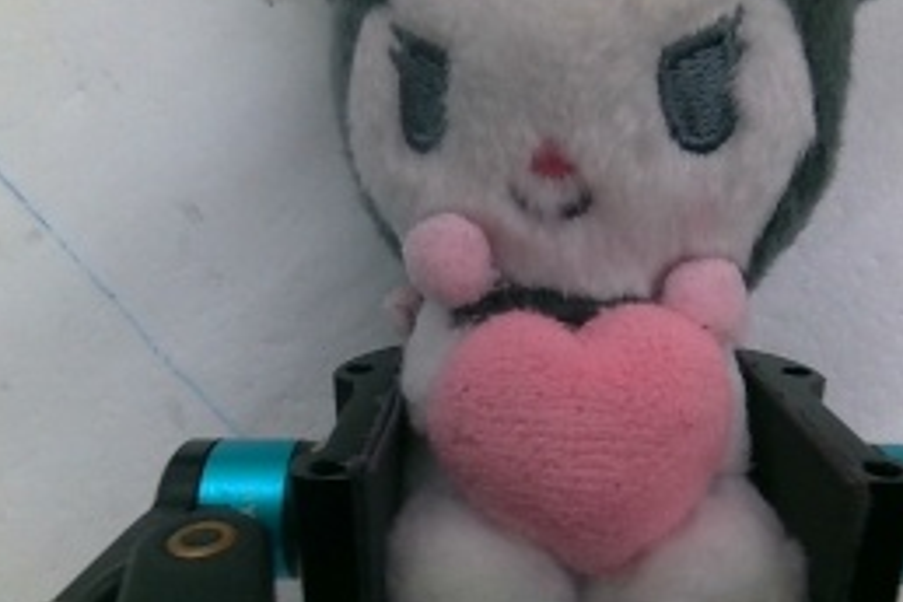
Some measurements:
Does dragging the plush toy leftward take it away from the middle of the image?
Answer: no
To group a napkin with the plush toy, which side of the photo, left or right, should it be placed on?
Answer: right
